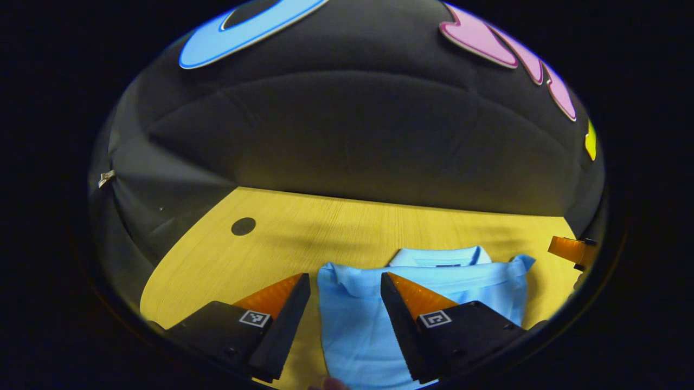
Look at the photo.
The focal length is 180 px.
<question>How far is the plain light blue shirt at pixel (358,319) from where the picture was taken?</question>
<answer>15.1 centimeters</answer>
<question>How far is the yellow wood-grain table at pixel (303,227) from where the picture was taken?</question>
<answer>28.4 centimeters</answer>
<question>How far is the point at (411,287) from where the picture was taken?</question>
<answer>11.3 centimeters</answer>
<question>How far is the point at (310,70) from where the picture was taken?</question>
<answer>14.3 centimeters</answer>
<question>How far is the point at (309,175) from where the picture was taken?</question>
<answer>29.6 centimeters</answer>
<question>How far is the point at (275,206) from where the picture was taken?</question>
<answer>32.8 centimeters</answer>
